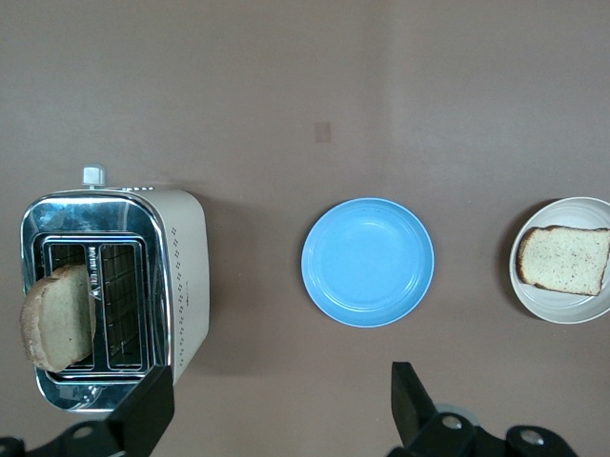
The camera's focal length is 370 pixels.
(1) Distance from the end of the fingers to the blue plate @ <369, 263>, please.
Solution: The Euclidean distance from the gripper fingertips to the blue plate @ <369, 263> is 416 mm.
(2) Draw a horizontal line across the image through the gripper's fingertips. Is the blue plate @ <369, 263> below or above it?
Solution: The blue plate @ <369, 263> appears above the gripper's fingertips in the image.
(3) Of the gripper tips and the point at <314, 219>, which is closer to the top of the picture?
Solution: The point at <314, 219> is closer to the top edge than the gripper tips.
